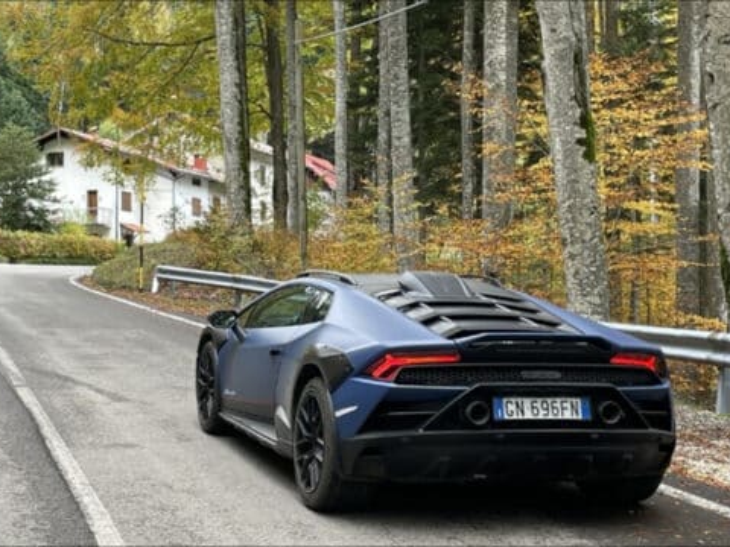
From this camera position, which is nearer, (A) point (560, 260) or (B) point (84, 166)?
(A) point (560, 260)

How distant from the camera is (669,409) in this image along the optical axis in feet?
15.6

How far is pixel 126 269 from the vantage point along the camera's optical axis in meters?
24.1

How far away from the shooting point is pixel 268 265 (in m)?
20.6

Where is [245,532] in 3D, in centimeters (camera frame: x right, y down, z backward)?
(-62, 135, -464)

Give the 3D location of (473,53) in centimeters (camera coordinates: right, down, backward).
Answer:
(307, -622, -2538)

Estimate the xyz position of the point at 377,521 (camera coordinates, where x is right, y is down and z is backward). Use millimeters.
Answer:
(69, 1332, -4787)

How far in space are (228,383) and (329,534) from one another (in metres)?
2.26

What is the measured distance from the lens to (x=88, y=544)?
4.51 metres

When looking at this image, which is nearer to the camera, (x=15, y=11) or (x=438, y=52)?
(x=15, y=11)

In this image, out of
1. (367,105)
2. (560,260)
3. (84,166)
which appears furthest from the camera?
(367,105)

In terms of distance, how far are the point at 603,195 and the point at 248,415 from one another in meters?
10.2

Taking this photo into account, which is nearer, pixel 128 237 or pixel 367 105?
pixel 367 105

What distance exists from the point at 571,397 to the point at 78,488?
10.1 feet

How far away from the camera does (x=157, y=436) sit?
22.8ft

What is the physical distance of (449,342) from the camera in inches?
176

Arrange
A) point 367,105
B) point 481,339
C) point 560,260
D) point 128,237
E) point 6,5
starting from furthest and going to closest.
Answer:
point 128,237 → point 367,105 → point 6,5 → point 560,260 → point 481,339

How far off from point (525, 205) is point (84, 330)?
359 inches

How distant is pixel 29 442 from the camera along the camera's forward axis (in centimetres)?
676

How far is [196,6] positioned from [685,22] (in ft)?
42.0

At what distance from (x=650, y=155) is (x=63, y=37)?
14.0 metres

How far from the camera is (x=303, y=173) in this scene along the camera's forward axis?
67.6 feet

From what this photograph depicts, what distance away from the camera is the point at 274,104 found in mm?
25969
